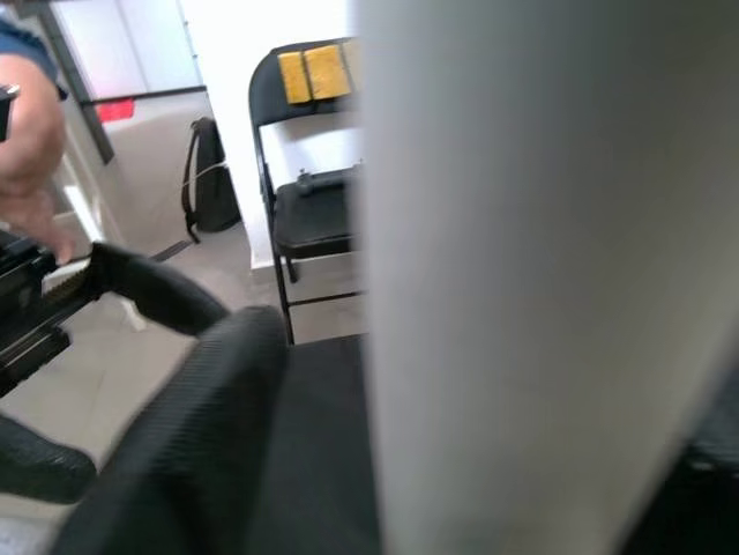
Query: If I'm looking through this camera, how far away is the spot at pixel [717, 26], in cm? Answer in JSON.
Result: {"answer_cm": 4.1}
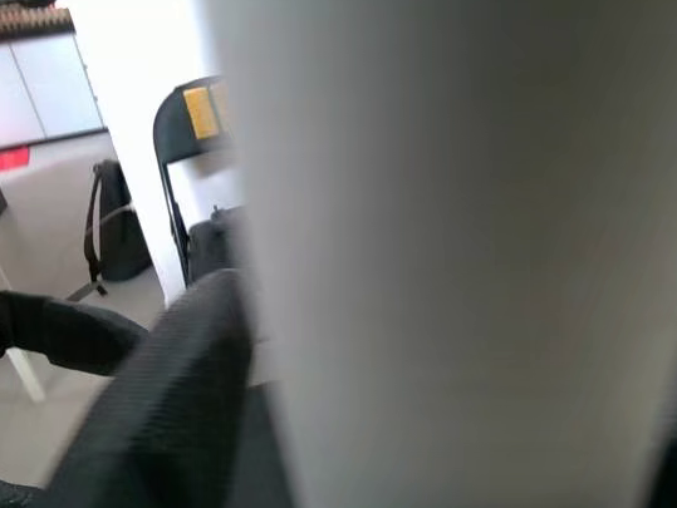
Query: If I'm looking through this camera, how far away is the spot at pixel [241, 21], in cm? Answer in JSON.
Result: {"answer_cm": 4.9}
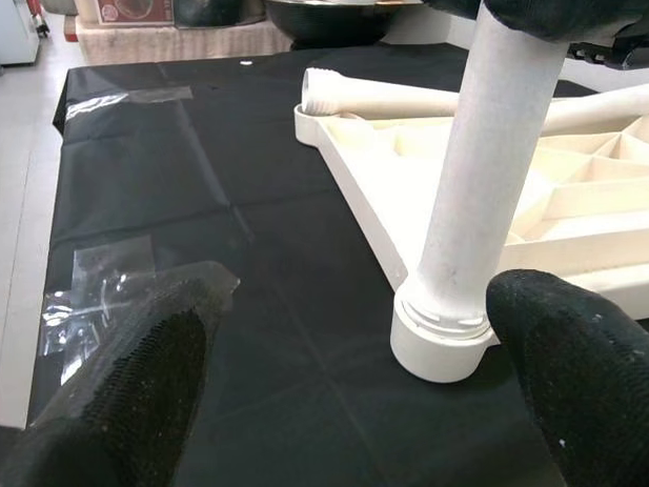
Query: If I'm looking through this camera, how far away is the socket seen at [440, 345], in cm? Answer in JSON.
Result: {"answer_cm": 21.4}
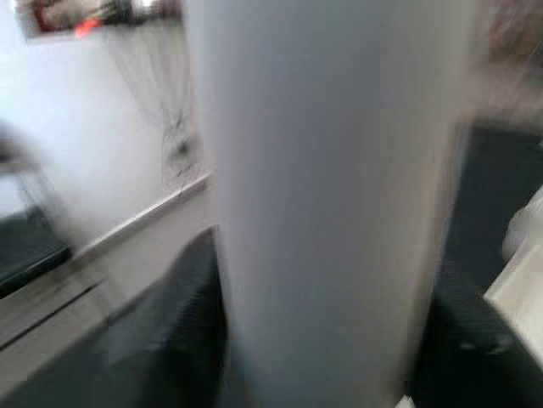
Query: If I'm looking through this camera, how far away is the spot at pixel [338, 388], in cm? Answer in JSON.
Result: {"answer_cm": 6.1}
